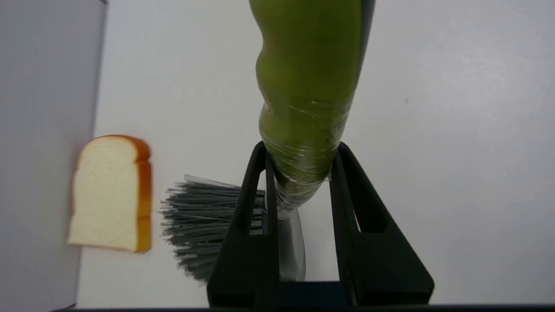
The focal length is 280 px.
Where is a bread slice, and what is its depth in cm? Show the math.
Location: (110, 218)
Edge pixels: (108, 248), (118, 135)
Span in pixels = sqrt((118 - 108)**2 + (248 - 135)**2) = 113 px
Real span ~ 14.2 cm
Distance from the camera = focal length * real span / span in pixels = 280 * 14.2 / 113 = 35.2 cm
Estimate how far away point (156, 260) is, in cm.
34.5
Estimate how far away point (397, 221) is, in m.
0.254
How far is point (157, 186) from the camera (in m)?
0.353
